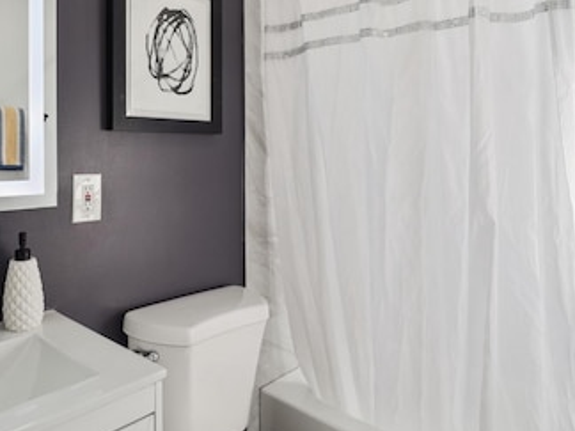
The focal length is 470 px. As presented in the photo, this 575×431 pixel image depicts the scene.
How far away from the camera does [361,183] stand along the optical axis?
1.54 m

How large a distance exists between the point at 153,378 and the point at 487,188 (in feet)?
3.05

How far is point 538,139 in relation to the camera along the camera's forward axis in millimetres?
1201

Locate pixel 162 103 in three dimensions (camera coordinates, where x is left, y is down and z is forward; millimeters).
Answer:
(412, -366, 1446)

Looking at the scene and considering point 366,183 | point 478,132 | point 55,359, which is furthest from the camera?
point 366,183

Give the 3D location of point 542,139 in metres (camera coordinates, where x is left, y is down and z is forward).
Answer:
(-0.61, -0.20, 1.20)

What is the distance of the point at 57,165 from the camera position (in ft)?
3.99

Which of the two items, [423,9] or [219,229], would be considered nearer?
[423,9]

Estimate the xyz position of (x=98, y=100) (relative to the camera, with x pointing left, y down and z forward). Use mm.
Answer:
(559, -340, 1288)

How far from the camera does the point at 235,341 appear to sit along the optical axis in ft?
4.84

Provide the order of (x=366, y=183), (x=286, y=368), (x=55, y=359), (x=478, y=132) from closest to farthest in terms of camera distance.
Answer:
(x=55, y=359), (x=478, y=132), (x=366, y=183), (x=286, y=368)

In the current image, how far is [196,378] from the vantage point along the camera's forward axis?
1.37 m

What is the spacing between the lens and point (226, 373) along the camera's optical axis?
1.46m

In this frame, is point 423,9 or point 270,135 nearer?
point 423,9

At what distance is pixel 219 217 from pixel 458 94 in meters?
0.90

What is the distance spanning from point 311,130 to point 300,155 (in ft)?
0.33

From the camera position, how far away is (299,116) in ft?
5.40

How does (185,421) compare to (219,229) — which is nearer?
(185,421)

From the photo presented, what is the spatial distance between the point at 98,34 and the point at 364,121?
0.86 m

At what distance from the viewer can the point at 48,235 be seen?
4.01 feet

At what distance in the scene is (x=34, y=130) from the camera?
115 cm

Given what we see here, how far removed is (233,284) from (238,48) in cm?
91

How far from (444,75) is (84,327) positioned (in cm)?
119
